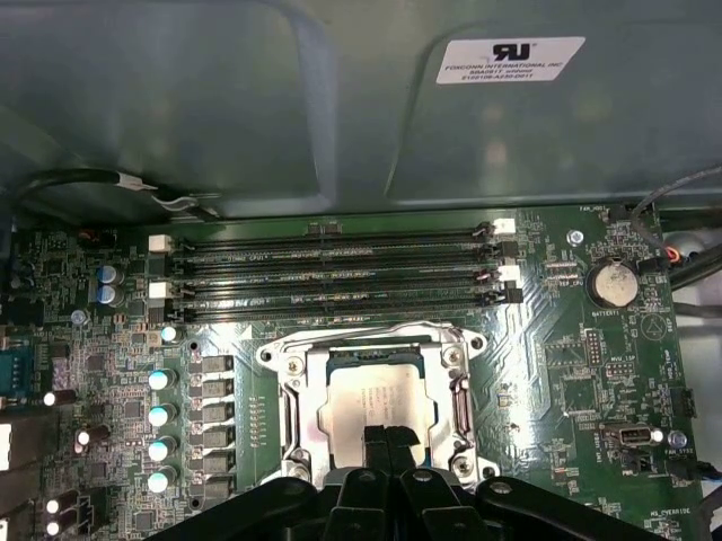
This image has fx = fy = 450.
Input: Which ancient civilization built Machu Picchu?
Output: The Inca
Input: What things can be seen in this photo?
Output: There is a green circuit board with a processor in a metal socket, memory slots, a coin battery, capacitors, cables, a grey metal panel with a white label, and a black gripper.
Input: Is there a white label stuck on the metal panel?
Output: Yes, there is.
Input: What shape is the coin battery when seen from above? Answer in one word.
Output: Round
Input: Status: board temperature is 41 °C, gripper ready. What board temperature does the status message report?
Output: The status message reports a board temperature of 41 °C.
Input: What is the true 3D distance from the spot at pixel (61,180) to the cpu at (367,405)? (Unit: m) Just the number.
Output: 0.140
